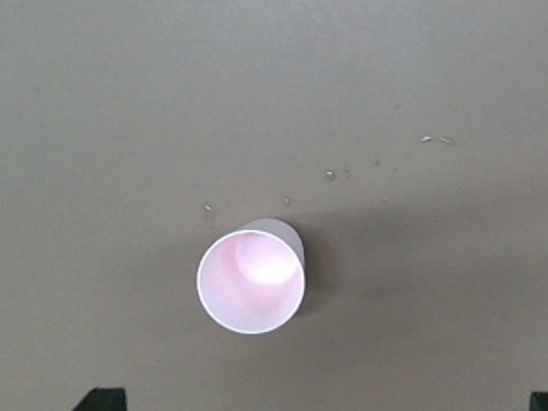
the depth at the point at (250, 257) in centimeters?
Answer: 57.2cm
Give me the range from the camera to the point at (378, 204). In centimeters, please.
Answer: 55.2cm
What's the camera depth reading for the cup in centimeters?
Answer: 57.6cm
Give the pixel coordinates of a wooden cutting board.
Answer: I can't see the wooden cutting board here.
